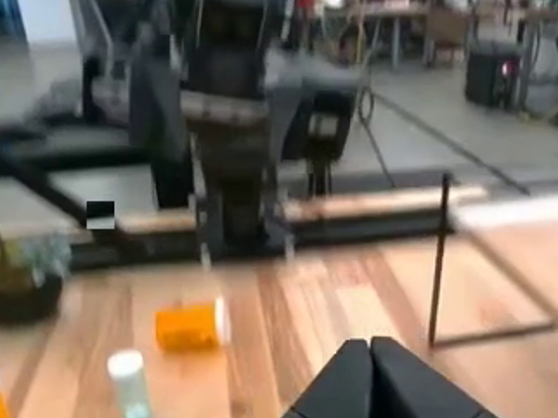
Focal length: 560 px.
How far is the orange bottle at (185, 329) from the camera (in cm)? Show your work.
Physical size ≈ 7.5 cm
Endpoints: (157, 335), (228, 321)
Size in the image = sqrt((228 - 157)^2 + (335 - 321)^2) = 72 px
Distance from the camera = focal length * physical size / size in the image = 560 * 7.5 / 72 = 58.3 cm
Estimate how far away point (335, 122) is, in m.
0.413
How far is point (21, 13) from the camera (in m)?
4.044
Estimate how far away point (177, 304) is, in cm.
63.0
